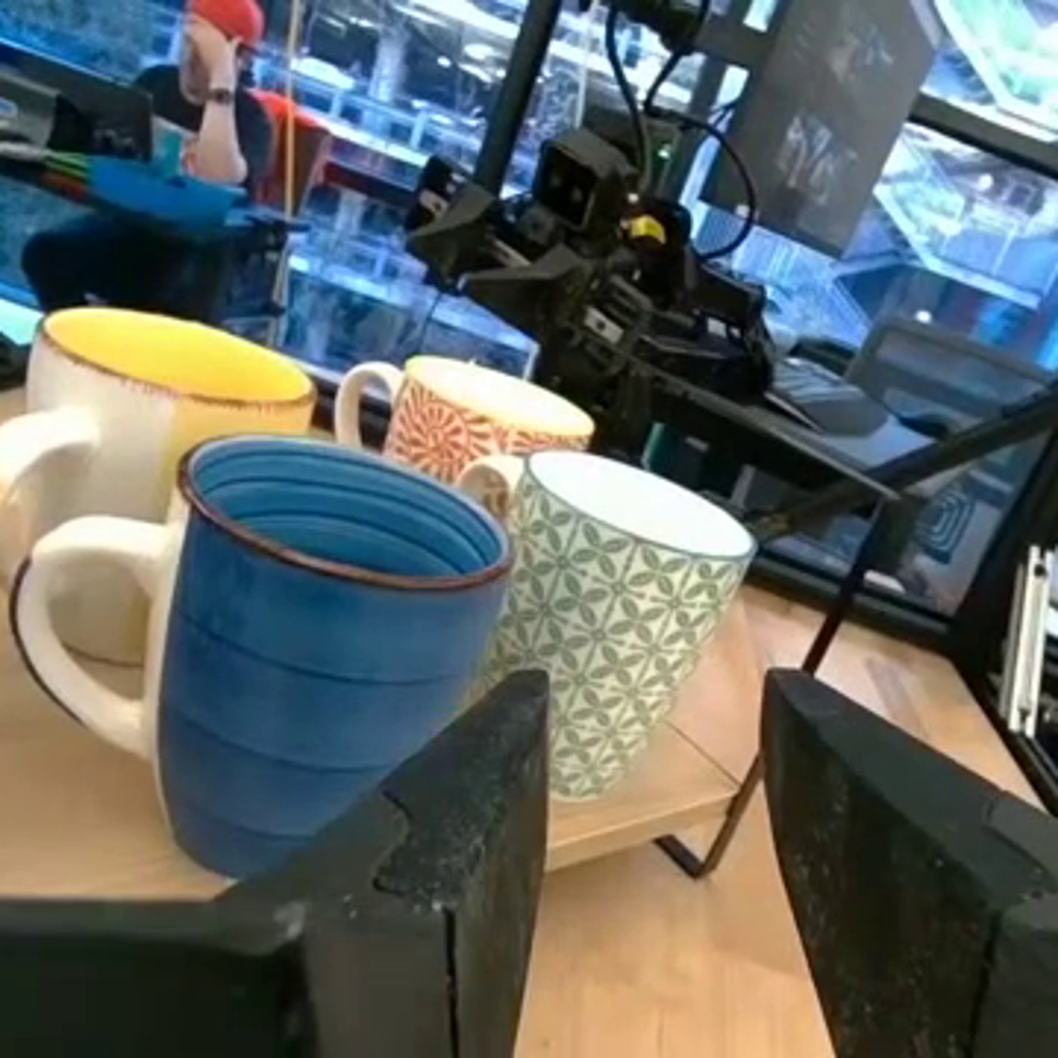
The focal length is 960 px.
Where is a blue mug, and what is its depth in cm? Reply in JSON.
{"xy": [321, 692], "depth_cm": 22.5}
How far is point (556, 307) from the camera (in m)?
0.587
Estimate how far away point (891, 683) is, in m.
0.686
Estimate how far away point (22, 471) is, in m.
0.265
